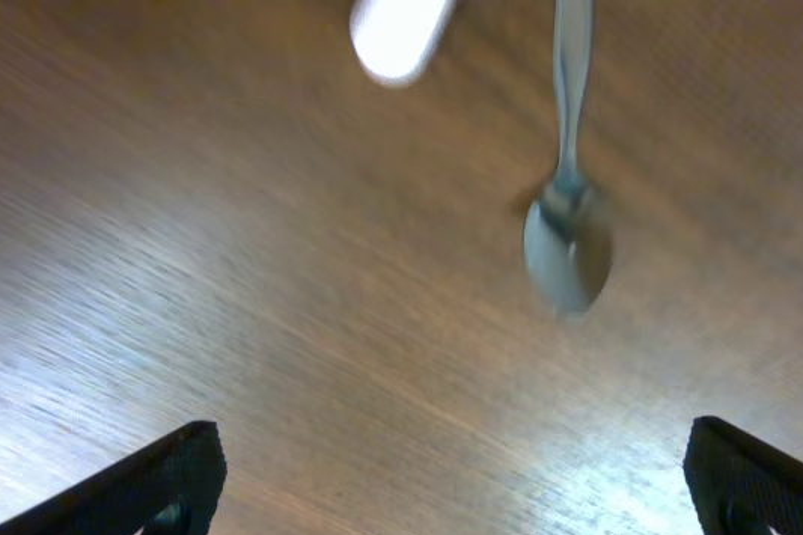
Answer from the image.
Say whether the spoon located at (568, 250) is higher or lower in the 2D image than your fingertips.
The spoon located at (568, 250) is higher in the 2D image.

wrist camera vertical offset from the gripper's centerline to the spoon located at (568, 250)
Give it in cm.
Viewed through the wrist-mounted camera, the spoon located at (568, 250) is displaced vertically from the gripper's boresight by 0.9 centimeters up.

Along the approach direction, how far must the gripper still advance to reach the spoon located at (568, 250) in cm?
The along-axis distance from the fingertips to the spoon located at (568, 250) works out to 7.6 centimeters.

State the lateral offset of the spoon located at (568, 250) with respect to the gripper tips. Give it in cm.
To line the gripper up with the spoon located at (568, 250), it needs to move 3.7 centimeters right.

